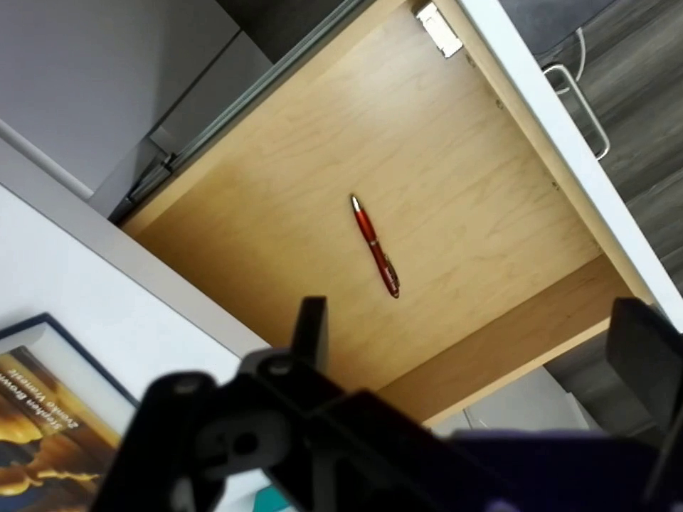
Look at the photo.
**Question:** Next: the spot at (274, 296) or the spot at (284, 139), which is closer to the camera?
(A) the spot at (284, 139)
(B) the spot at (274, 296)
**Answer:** A

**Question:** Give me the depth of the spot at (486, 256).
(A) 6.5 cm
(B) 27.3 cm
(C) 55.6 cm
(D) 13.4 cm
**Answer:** C

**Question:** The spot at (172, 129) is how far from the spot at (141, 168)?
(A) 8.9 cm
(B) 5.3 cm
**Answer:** A

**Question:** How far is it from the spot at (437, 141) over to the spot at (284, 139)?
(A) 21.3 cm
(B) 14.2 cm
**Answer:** B

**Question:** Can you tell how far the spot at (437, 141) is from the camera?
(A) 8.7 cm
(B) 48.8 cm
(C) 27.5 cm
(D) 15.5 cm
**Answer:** B

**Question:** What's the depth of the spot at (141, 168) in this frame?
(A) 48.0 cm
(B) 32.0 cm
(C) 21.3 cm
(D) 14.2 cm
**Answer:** A

